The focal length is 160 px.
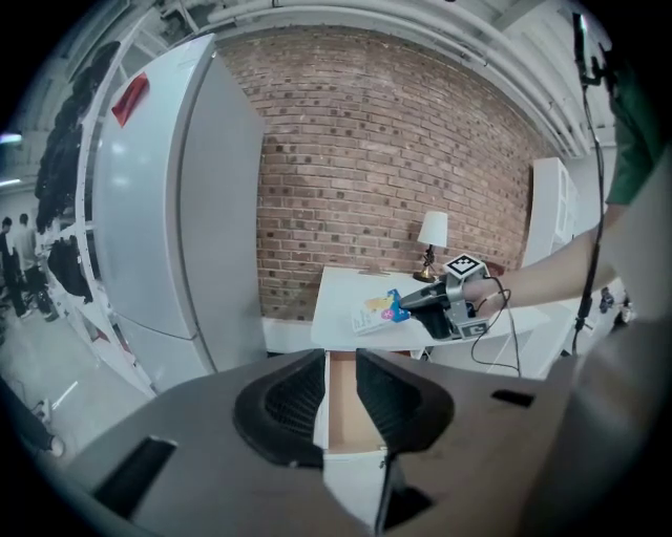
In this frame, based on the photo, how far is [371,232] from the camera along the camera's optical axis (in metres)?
0.871

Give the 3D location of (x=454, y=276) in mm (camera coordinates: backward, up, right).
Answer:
(-268, -15, 227)

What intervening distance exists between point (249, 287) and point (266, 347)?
54.2 cm

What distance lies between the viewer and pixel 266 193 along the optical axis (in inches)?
30.50

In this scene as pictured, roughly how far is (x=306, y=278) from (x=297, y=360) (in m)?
0.874

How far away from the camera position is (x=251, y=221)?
27.33 inches

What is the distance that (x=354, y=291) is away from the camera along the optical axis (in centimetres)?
63.6

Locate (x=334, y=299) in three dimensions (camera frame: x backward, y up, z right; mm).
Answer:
(-548, -108, -12)

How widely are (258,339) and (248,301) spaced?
30.7 centimetres

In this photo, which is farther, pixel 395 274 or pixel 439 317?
pixel 395 274

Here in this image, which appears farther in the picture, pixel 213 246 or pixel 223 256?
pixel 223 256

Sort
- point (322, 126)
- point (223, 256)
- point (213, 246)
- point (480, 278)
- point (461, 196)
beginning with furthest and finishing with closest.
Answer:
1. point (461, 196)
2. point (322, 126)
3. point (223, 256)
4. point (213, 246)
5. point (480, 278)

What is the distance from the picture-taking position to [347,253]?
0.901 metres

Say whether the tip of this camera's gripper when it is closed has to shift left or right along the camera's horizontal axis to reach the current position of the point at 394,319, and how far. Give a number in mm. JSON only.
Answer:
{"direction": "right", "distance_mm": 116}

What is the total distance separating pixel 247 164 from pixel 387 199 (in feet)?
2.378

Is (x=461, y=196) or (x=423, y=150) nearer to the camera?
(x=423, y=150)

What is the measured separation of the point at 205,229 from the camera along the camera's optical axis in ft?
1.258

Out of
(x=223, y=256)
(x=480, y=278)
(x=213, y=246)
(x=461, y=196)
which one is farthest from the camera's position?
(x=461, y=196)

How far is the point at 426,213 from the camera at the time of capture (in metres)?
0.768

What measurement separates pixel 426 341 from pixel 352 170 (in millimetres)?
842

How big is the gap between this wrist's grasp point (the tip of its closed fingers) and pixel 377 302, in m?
0.284

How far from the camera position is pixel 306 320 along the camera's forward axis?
102.3cm

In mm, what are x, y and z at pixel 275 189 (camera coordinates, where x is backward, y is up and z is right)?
(-772, 435, -339)

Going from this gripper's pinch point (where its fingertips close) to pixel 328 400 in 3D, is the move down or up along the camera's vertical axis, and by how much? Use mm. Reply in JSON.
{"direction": "down", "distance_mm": 313}

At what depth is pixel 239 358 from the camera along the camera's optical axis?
61.8 centimetres

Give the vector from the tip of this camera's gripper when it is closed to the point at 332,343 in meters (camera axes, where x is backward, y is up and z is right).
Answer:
(-0.233, -0.119, -0.021)

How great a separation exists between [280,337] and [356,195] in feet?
3.404
